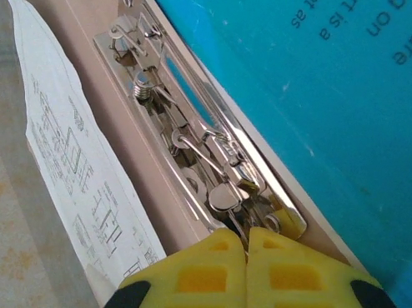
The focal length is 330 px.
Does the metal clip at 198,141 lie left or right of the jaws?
left
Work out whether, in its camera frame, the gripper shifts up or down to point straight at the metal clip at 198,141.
up
